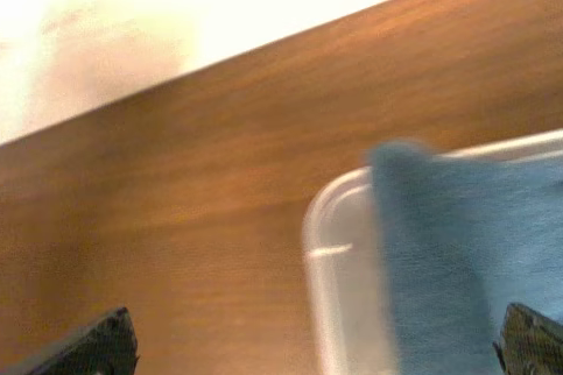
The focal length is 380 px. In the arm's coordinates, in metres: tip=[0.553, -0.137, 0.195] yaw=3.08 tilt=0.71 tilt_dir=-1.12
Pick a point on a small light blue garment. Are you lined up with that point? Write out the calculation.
Small light blue garment: at (542, 235)
Where the gripper would land if lowered vertically: (427, 273)
Gap right in the image ~ 0.073 m
Gap up in the image ~ 0.027 m
Image right, in the arm's axes = (cos(yaw), sin(yaw)) = (cos(3.08), sin(3.08)) = (-0.998, 0.062)
Image up, in the arm's axes = (-sin(yaw), cos(yaw)) = (-0.062, -0.998)
Move = gap right * image right + gap up * image up = 0.073 * (-0.998, 0.062) + 0.027 * (-0.062, -0.998) = (-0.075, -0.022) m
Goal = tip + move = (0.553, -0.137) + (-0.075, -0.022) = (0.478, -0.159) m
Distance to move = sqrt((-0.075)**2 + (-0.022)**2) = 0.078 m
Lined up (within 0.02 m)? 0.078 >= 0.02, so no
